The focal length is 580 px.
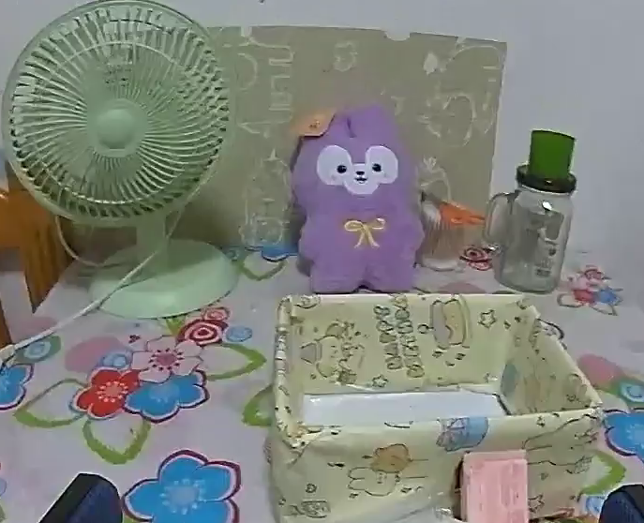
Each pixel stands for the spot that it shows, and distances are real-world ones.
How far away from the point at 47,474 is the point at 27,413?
3.28 inches

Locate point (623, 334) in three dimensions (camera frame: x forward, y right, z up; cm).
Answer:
(56.9, 33.1, -7.5)

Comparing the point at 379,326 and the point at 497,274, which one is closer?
the point at 379,326

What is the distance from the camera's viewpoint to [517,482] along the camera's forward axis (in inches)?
11.92

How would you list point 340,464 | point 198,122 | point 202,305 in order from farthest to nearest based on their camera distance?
point 202,305, point 198,122, point 340,464

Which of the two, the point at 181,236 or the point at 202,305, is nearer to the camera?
the point at 202,305

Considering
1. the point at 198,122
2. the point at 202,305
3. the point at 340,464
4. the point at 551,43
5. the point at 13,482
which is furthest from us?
the point at 551,43

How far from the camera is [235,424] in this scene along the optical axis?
0.440 meters

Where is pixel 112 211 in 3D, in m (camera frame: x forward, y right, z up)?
(0.516, -0.196, 0.049)

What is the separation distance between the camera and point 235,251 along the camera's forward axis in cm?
74.4

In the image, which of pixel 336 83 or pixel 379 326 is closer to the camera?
pixel 379 326

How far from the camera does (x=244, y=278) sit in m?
0.677

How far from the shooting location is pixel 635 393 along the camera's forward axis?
0.473 metres

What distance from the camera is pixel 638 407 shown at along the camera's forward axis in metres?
0.453

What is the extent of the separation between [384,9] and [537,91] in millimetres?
225

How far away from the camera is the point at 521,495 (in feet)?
0.988

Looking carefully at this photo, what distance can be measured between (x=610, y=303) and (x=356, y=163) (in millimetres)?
348

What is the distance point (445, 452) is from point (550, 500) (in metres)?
0.097

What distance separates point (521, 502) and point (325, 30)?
56.1 centimetres

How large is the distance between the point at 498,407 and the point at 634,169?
495mm

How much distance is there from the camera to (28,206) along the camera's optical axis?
2.205 feet

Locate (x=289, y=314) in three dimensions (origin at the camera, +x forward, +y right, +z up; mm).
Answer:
(414, -24, -38)

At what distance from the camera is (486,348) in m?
0.450
